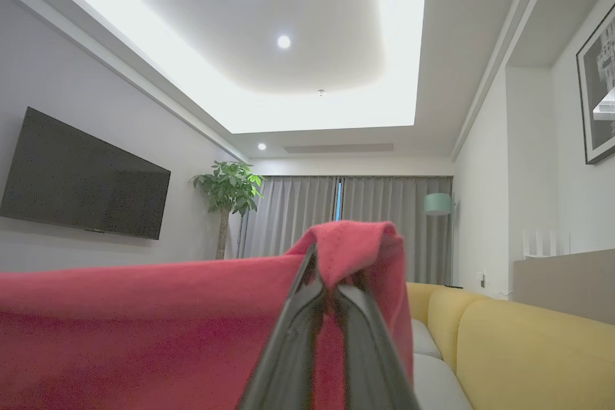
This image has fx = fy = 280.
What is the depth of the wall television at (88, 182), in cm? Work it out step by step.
Real size ~ 70.7 cm
Opposite edges: (78, 228), (99, 139)
Apparent size = sqrt((99 - 78)**2 + (228 - 139)**2) = 91 px
Distance = focal length * real size / apparent size = 280 * 70.7 / 91 = 217.5 cm
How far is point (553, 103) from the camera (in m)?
1.660
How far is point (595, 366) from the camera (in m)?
0.454
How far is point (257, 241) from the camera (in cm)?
404.2
